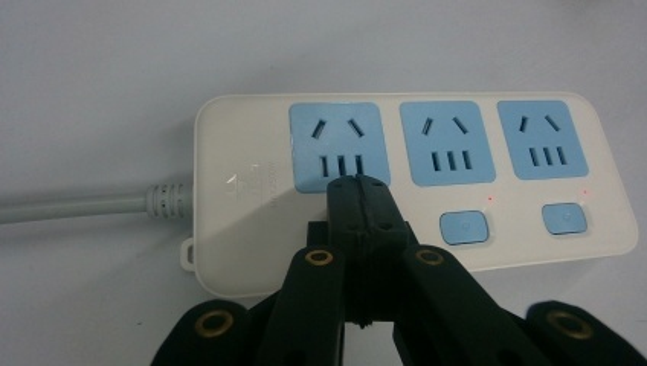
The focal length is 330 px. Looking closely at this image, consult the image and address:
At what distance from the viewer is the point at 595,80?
0.614ft

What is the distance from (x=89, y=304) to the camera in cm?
12.2

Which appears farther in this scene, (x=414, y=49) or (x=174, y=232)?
(x=414, y=49)

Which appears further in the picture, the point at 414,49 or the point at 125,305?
the point at 414,49

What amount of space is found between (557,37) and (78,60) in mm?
254

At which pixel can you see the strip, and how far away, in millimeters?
[534, 221], 123 millimeters

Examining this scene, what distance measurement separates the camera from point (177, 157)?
143mm

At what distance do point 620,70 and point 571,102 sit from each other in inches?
3.47

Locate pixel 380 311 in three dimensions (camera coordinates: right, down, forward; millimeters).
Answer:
(14, 31, 80)

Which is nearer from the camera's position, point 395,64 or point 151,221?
point 151,221

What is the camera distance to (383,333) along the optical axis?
135 millimetres

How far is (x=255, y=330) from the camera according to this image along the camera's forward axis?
0.196 feet

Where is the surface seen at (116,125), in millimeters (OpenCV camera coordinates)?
(-90, -25, 143)

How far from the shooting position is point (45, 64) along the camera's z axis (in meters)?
0.146

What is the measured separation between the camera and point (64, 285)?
4.83 inches

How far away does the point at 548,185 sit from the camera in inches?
5.03

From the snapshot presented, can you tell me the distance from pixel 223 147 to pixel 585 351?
10.5cm

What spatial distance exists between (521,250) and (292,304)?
0.098 m
